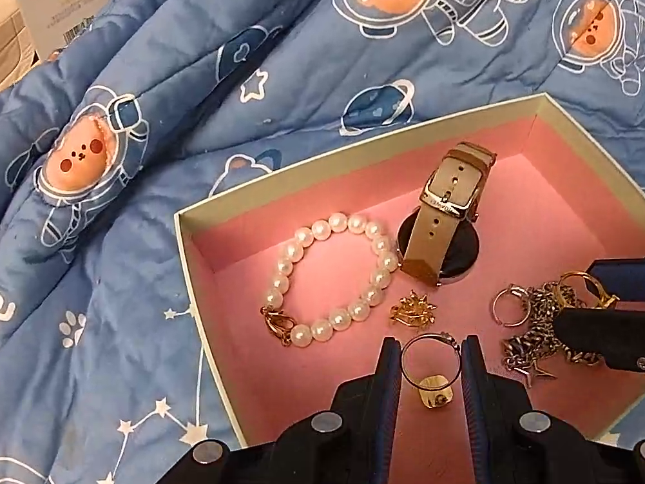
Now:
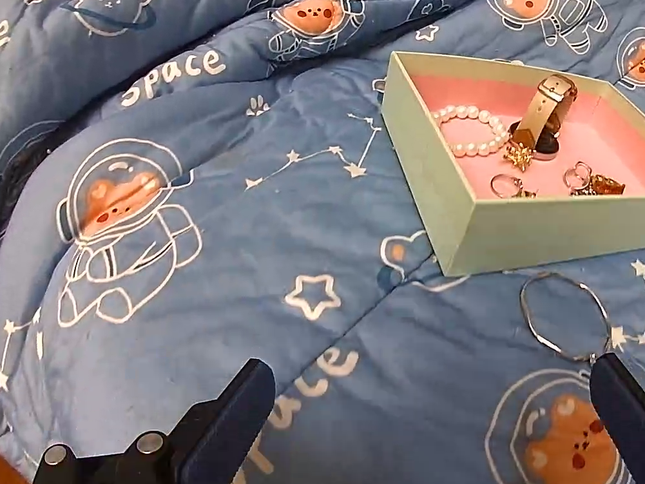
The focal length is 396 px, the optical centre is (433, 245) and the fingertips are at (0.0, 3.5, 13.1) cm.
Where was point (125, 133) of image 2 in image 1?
out of view
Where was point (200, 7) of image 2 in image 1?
out of view
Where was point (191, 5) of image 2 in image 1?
out of view
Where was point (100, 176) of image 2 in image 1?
out of view
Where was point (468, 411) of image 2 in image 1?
out of view
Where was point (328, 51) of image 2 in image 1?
[124, 187]
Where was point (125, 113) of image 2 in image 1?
out of view
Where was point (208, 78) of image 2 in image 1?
[7, 326]
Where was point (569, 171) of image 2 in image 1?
[497, 298]
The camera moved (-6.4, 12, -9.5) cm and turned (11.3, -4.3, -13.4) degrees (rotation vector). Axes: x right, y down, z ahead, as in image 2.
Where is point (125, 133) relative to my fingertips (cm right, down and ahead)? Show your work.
In image 1: out of view, so can't triangulate
Estimated depth ~ 16.2 cm
Right of the camera ~ -16.9 cm
Down from the camera ~ -6.2 cm
From the fingertips = (right, down, depth) - fingertips = (-16.9, -6.2, 16.2) - (0.0, 3.5, 13.1) = (-16.9, -9.7, 3.1) cm
Is that point where the fingertips would close? no
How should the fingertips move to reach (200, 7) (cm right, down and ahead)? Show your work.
In image 1: out of view, so can't triangulate
Estimated depth ~ 19.7 cm
Right of the camera ~ -15.8 cm
Down from the camera ~ -16.2 cm
From the fingertips = (right, down, depth) - fingertips = (-15.8, -16.2, 19.7) - (0.0, 3.5, 13.1) = (-15.8, -19.7, 6.6) cm
Is that point where the fingertips would close? no
